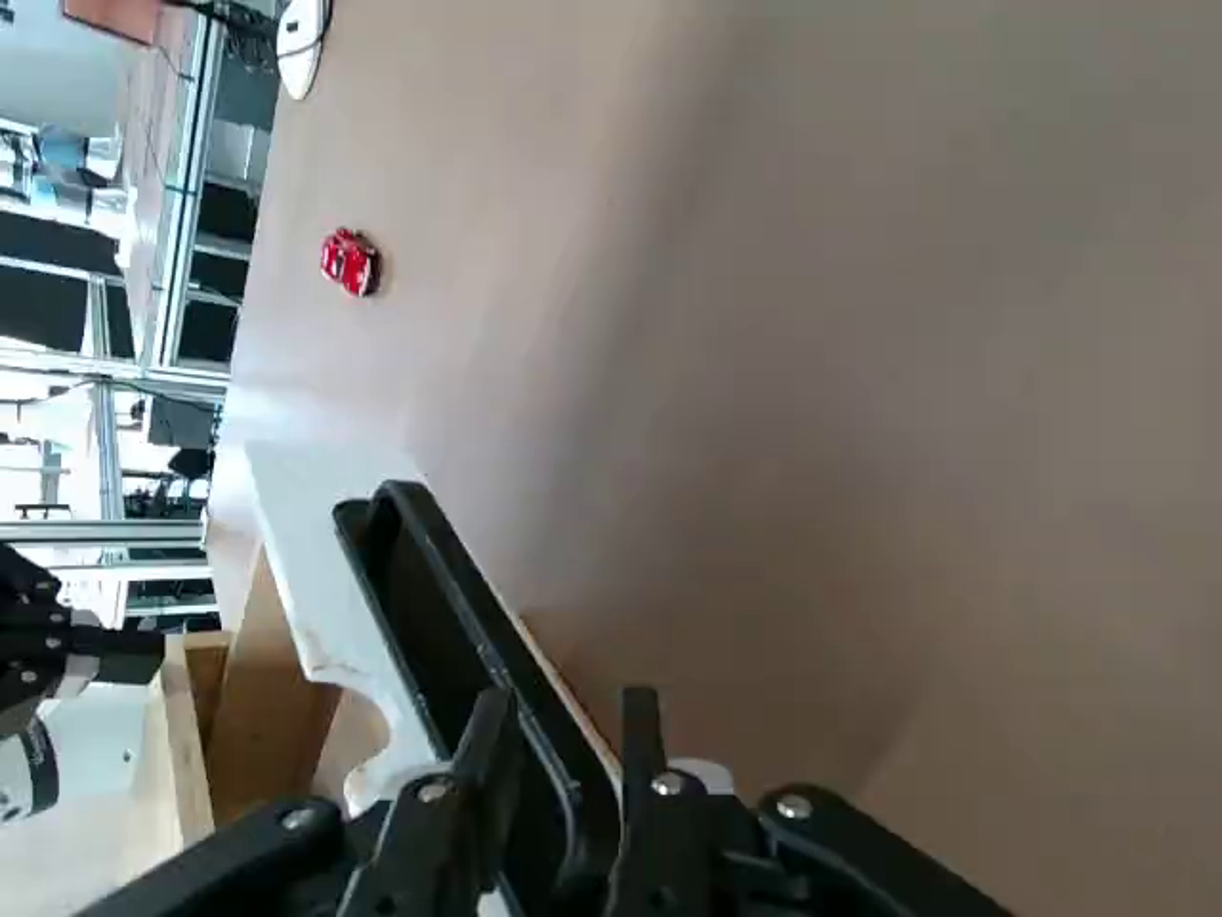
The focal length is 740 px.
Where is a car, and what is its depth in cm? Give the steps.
Position in the image: (350, 256)
Edges: (337, 282), (366, 241)
Span in the image = √((366 − 337)² + (282 − 241)²) = 50 px
Actual span ≈ 5.0 cm
Distance from the camera = focal length × actual span ÷ span in the image = 740 × 5.0 ÷ 50 = 74.0 cm
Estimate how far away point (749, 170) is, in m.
0.353
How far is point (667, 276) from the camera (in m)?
0.395
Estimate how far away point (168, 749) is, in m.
0.314
